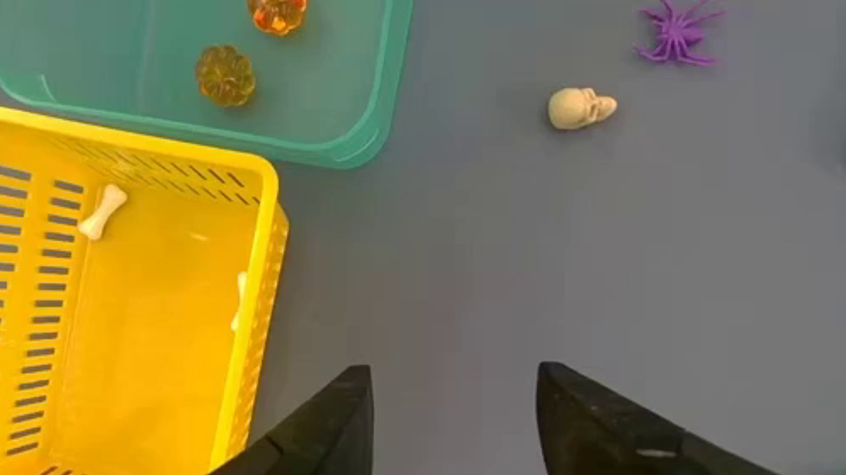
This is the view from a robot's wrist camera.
Q: To keep clear of the bone, which way should the gripper head, left or right, from the camera's view?
A: Right
Q: Where would you grab the bone, its left or right side, to pull it out toward the nearest side edge of the image?
A: Left
